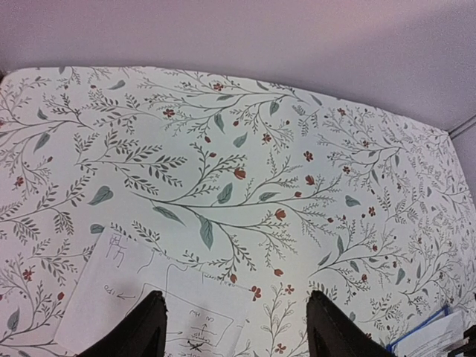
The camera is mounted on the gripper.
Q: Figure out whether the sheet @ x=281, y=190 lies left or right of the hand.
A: Right.
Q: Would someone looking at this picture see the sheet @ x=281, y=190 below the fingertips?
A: No.
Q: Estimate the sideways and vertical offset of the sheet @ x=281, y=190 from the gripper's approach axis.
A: 2.4 in to the right and 2.8 in down.
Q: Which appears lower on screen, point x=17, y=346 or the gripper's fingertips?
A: Point x=17, y=346.
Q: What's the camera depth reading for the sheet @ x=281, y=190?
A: Approximately 13.2 in.
